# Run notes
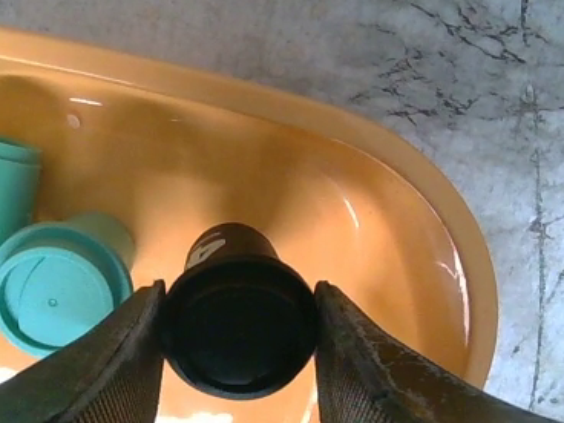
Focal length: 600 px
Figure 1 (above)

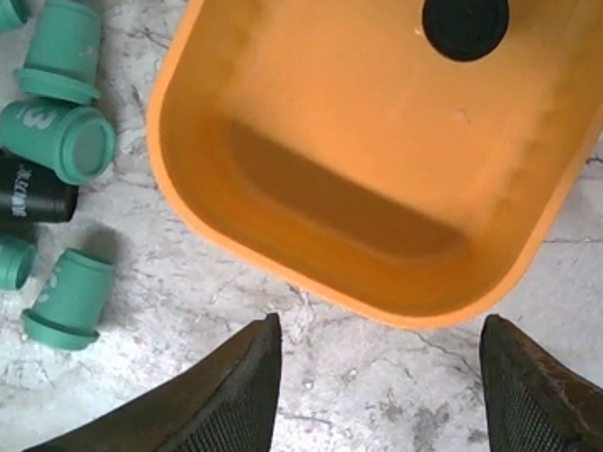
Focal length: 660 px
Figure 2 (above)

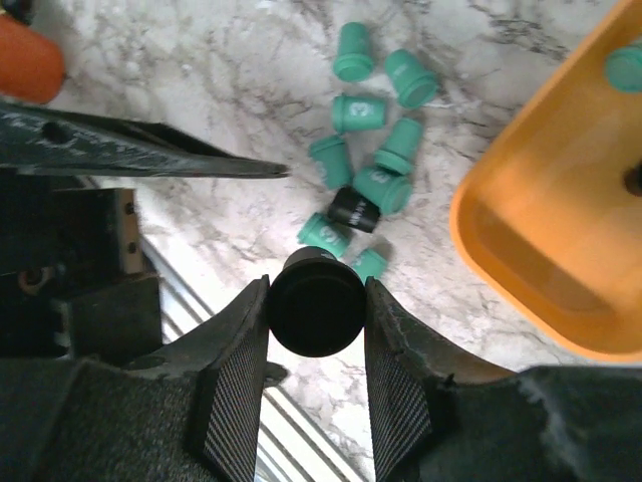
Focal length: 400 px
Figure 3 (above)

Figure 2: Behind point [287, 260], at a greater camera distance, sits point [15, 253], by 2.2 inches.
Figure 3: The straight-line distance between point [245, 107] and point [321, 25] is 4.3 inches.
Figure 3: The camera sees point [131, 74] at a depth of 17.8 inches.
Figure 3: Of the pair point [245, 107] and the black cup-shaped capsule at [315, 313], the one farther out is point [245, 107].
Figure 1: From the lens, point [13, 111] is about 6.6 inches away.
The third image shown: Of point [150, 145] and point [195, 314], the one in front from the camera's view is point [150, 145].
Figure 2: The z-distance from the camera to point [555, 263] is 12.5 inches.
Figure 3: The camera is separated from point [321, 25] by 14.7 inches.
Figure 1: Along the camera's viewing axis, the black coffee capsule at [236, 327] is 5.1 inches out.
